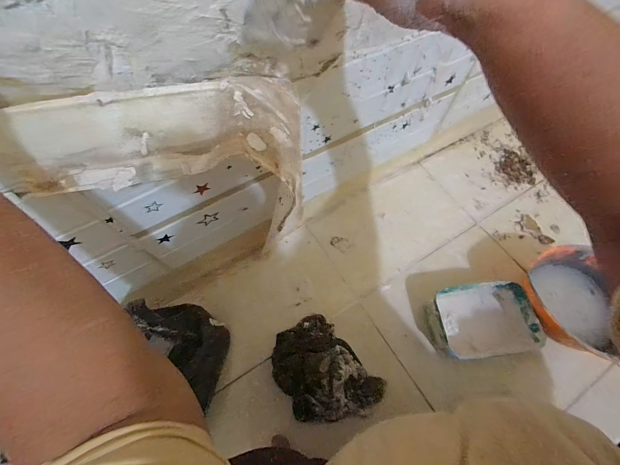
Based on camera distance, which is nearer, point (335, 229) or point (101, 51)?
point (101, 51)

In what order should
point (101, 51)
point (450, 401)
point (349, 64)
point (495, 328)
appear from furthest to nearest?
point (495, 328) > point (450, 401) > point (349, 64) > point (101, 51)

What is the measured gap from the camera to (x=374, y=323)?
649 mm

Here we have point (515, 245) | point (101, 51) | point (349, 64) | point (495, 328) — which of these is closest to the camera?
point (101, 51)

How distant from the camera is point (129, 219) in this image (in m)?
0.39

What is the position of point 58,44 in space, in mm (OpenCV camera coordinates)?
(-194, -144, 215)

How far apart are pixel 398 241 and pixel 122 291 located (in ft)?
2.06

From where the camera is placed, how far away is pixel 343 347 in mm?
610

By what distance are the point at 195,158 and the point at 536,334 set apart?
717 millimetres

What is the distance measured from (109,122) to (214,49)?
125 millimetres

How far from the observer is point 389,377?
59.7 cm

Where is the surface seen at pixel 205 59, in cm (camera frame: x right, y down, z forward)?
(-10.6, -17.7, 28.4)

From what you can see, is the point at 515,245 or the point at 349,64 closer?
the point at 349,64

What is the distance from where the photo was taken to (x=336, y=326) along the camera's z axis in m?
0.64

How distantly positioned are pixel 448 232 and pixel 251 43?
66.2 centimetres

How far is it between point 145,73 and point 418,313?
66.8cm

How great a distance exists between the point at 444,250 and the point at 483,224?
179 mm

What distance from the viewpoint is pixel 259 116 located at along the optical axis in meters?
0.28

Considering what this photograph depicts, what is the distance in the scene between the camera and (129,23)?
22.8 cm

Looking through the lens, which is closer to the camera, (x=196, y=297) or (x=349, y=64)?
(x=349, y=64)

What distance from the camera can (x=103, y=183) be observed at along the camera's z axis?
10.61 inches

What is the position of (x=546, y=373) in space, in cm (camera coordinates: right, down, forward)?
(49.3, 29.5, 58.2)

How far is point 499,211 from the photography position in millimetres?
796
